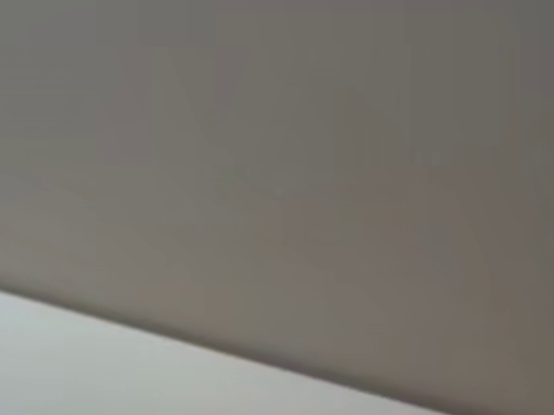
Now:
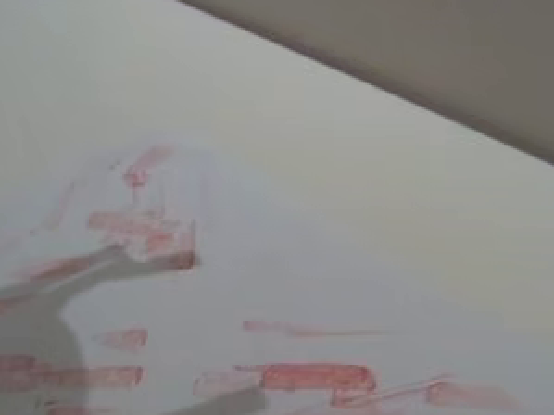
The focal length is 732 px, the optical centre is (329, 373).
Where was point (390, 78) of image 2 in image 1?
[61, 296]
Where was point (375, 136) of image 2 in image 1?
[46, 345]
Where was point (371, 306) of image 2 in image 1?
out of view
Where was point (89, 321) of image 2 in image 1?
out of view
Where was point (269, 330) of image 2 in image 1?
out of view
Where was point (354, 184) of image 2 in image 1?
[27, 387]
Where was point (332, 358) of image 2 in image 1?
out of view
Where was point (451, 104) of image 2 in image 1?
[111, 309]
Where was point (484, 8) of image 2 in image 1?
[114, 239]
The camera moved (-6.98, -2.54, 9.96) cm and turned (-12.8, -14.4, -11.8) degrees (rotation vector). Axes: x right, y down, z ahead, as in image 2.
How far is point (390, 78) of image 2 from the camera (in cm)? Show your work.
Same point in image 1: (61, 296)
Lens distortion: small
Corrected for the turn = (61, 296) rotated by (12.8, 14.4, 11.8) degrees = (284, 98)
Disparity in x = 284 - 390 = -106 px
Pixels from centre = 284 - 329 = -45 px
Depth = (focal length × move right - pixels from centre × move ahead) / disparity = (732 × (-6.98) - (-45) × 9.96) / (-106) = (-5109.36 - (-448.2)) / (-106) = -4661.16 / (-106) = 44.0 cm
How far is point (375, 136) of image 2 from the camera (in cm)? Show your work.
Same point in image 1: (46, 345)
Lens distortion: small
Corrected for the turn = (46, 345) rotated by (12.8, 14.4, 11.8) degrees = (263, 146)
Disparity in x = 263 - 375 = -112 px
Pixels from centre = 263 - 329 = -66 px
Depth = (focal length × move right - pixels from centre × move ahead) / disparity = (732 × (-6.98) - (-66) × 9.96) / (-112) = (-5109.36 - (-657.36)) / (-112) = -4452 / (-112) = 39.8 cm
